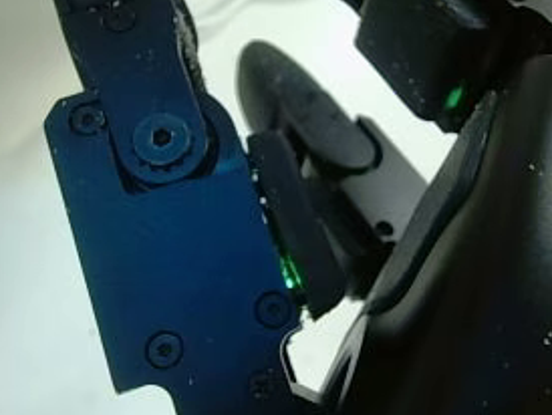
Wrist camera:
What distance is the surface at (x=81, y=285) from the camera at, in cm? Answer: 24.2cm.
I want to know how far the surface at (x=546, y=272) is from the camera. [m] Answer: 0.058m.
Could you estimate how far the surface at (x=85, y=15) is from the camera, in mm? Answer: 82mm.
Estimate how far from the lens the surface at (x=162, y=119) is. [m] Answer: 0.078m.
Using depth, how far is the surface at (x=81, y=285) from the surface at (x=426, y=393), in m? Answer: 0.205m.
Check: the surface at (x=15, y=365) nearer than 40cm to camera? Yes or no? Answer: Yes.
